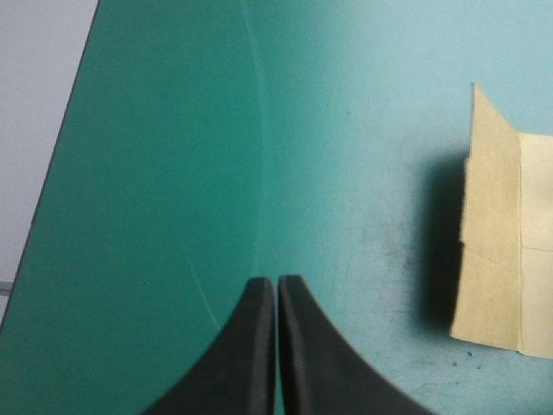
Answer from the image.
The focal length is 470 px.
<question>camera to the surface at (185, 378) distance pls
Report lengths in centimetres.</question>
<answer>7.6</answer>
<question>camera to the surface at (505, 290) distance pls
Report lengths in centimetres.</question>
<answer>35.9</answer>
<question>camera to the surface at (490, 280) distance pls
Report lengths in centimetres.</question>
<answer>33.7</answer>
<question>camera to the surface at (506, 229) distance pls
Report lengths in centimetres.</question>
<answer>36.1</answer>
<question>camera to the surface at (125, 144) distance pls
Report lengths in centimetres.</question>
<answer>42.9</answer>
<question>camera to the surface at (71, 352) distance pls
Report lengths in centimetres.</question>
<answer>38.2</answer>
